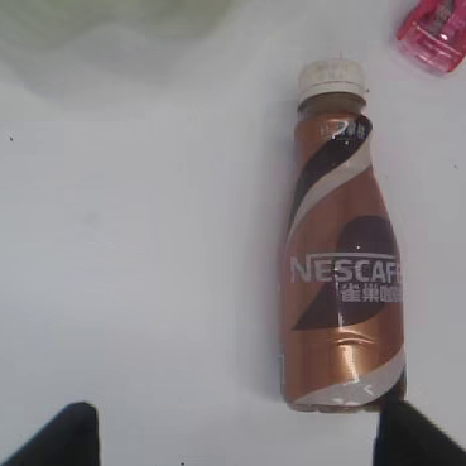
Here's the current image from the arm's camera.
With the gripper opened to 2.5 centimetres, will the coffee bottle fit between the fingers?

No.

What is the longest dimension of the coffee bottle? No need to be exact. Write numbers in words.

Sixteen centimetres.

